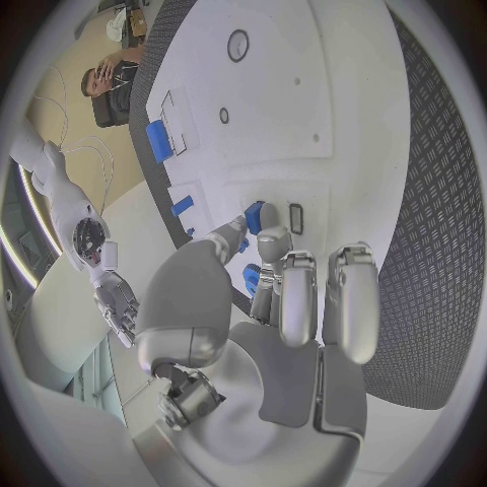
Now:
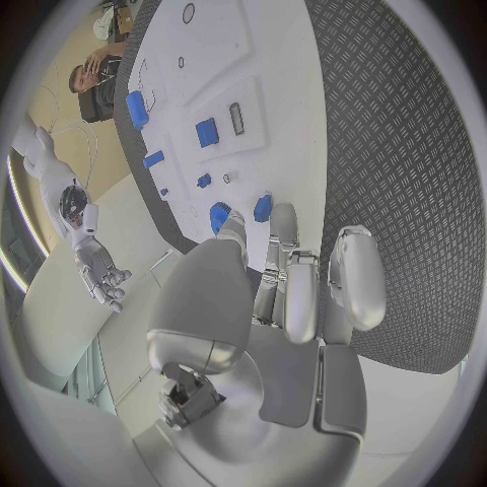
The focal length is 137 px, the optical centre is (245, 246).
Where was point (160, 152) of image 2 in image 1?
[189, 198]
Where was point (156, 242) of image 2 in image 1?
[170, 250]
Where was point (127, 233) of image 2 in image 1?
[141, 240]
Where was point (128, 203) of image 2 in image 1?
[143, 210]
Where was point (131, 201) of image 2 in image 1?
[146, 208]
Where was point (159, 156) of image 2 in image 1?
[188, 202]
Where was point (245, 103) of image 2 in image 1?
[310, 211]
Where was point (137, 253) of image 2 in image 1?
[150, 259]
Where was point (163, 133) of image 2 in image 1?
[193, 178]
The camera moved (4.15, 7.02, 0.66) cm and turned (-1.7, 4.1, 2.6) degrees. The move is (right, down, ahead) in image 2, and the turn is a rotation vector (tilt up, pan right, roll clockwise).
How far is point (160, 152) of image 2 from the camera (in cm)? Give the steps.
Same point in image 1: (189, 198)
Lens distortion: too large to triangulate
Depth by eye ≈ 19.5 cm
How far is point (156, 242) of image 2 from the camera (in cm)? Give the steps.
Same point in image 1: (170, 250)
Lens distortion: too large to triangulate
Depth by eye ≈ 144.5 cm
